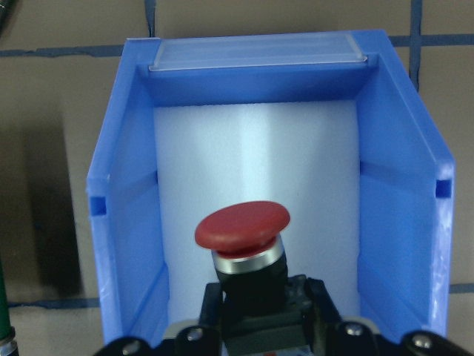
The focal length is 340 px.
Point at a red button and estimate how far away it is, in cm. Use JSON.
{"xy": [241, 230], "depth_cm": 13.8}
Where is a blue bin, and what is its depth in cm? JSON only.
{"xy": [407, 162], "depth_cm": 22.3}
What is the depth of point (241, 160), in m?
0.305
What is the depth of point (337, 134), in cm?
30.2
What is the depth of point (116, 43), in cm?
30.1
